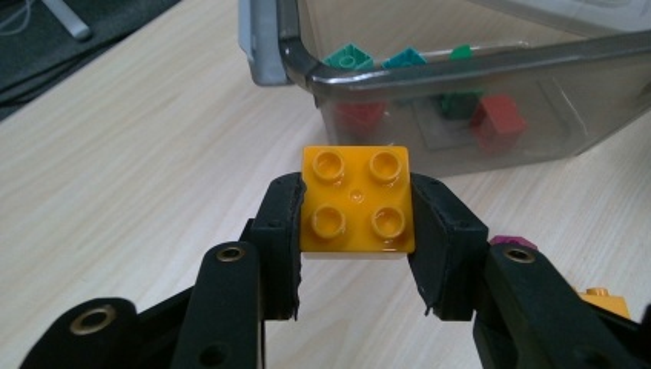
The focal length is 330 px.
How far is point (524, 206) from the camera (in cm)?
23.7
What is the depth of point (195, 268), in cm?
23.6
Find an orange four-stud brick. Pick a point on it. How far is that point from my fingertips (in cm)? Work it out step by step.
Where the fingertips would meet: pixel (353, 206), depth ≈ 11.4 cm
Orange four-stud brick: pixel (356, 202), depth ≈ 9.5 cm
Ahead = object depth − fingertip depth = 9.5 − 11.4 = -1.9 cm
Right of the fingertips ≈ -0.1 cm
Down from the fingertips ≈ -0.3 cm
Straight-line distance = √(ahead² + right² + down²) = √((-1.9)² + (-0.1)² + (-0.3)²) = 1.9 cm
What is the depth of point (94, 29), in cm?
138.5
